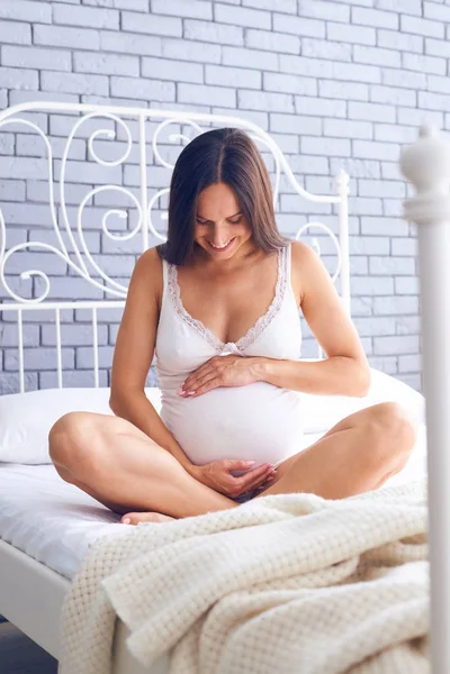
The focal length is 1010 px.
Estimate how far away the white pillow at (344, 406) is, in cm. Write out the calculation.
Edges: (303, 404), (422, 396)
Actual size ≈ 33.0 cm
Size in pixels = √((422 − 303)² + (404 − 396)²) = 119 px
Distance from the camera = focal length × actual size / size in pixels = 1010 × 33.0 / 119 = 280.1 cm
